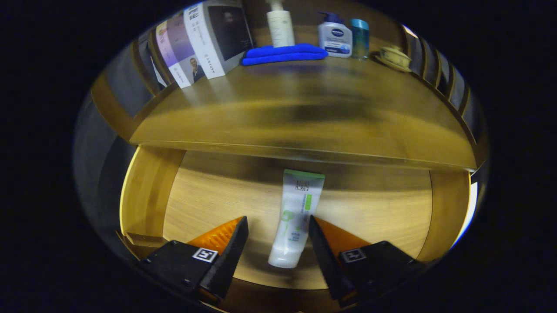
pixel (x=325, y=256) camera depth (centimetres): 7.3
range to the countertop at pixel (x=304, y=108) (centimetres): 9.8
more distant of pixel (x=392, y=211) / pixel (x=271, y=138): pixel (x=392, y=211)
range to pixel (x=271, y=222) (centimetres): 18.0
sensor-to-pixel (x=213, y=137) distance (centimetres): 9.6
point-to-point distance the countertop at pixel (x=304, y=108)–pixel (x=271, y=222) (centimetres): 16.6
